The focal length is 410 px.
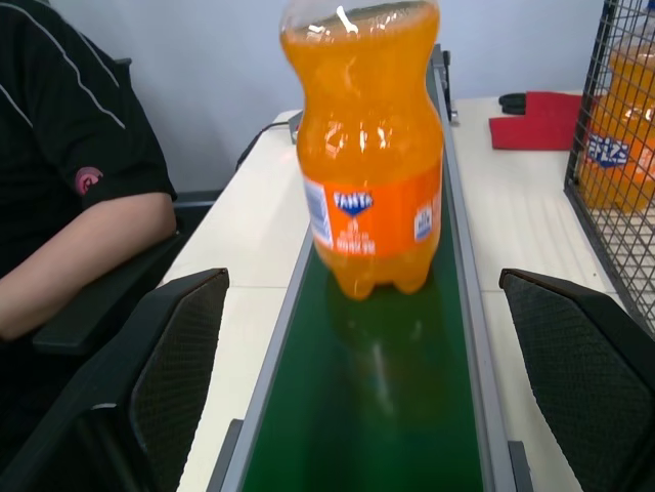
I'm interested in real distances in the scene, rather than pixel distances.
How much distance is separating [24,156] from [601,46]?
2.065ft

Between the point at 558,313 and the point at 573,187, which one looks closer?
the point at 558,313

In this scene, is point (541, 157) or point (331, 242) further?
point (541, 157)

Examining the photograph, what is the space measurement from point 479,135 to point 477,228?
172mm

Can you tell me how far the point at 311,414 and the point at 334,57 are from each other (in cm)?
13.3

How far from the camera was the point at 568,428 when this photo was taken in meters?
0.074

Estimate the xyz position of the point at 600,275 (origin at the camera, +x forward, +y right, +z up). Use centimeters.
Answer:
(28.0, 19.2, -2.0)

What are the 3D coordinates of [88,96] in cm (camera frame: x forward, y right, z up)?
(53.1, -31.7, 20.0)

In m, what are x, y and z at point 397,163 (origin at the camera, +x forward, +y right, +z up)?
(0.159, 0.028, 0.033)

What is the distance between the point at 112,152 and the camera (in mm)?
528

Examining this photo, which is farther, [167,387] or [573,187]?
[573,187]

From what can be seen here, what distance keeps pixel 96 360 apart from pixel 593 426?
0.081 metres

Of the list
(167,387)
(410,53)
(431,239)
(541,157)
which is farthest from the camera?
(541,157)

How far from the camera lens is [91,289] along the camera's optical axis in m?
0.476

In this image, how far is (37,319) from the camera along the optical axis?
1.538ft

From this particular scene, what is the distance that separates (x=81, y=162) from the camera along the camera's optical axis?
1.692 feet

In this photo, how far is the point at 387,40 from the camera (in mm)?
141

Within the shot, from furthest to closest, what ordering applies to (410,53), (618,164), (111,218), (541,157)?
(111,218) > (541,157) > (618,164) > (410,53)

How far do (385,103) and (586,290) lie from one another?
103mm

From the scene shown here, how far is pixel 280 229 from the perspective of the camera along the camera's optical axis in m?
0.394

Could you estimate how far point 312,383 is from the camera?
166mm

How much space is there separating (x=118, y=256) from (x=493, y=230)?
0.432 m

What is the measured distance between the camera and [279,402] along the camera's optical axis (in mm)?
162
